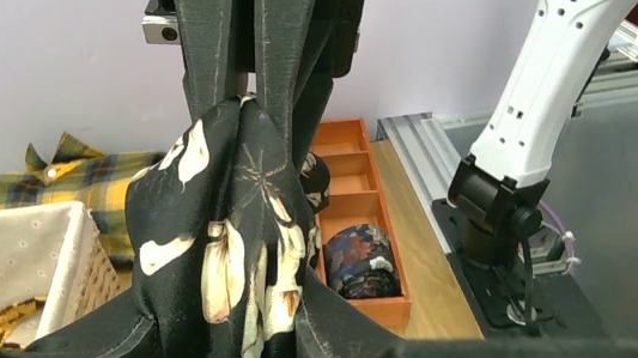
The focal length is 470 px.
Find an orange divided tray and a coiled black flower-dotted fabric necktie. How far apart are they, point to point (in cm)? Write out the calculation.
Orange divided tray: at (341, 143), depth ≈ 75.1 cm
Coiled black flower-dotted fabric necktie: at (224, 232), depth ≈ 9.1 cm
Difference across the image ≈ 16.8 cm
Depth difference = 75.1 − 9.1 = 66.0 cm
Total distance = √(difference across the image² + depth difference²) = √(16.8² + 66.0²) = 68.1 cm
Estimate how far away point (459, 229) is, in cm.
60.5
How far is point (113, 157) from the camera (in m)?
0.74
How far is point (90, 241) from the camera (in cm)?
47.1
